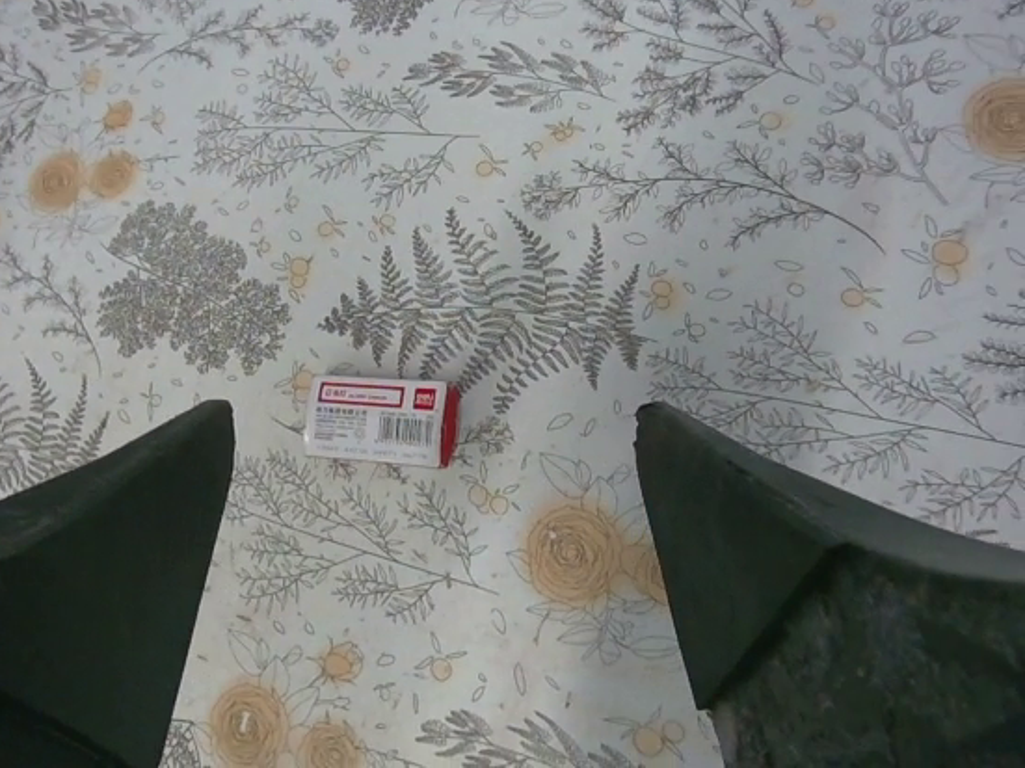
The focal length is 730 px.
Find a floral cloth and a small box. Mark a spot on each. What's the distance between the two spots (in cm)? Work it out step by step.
Floral cloth: at (581, 153), depth ~ 35.4 cm
Small box: at (361, 419), depth ~ 33.5 cm
Gap in the image plane ~ 16.5 cm
Depth gap = 35.4 - 33.5 = 1.9 cm
Distance = sqrt(gap in the image plane**2 + depth gap**2) = sqrt(16.5**2 + 1.9**2) = 16.6 cm
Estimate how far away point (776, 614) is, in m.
0.088
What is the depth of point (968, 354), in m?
0.292
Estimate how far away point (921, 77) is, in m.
0.320
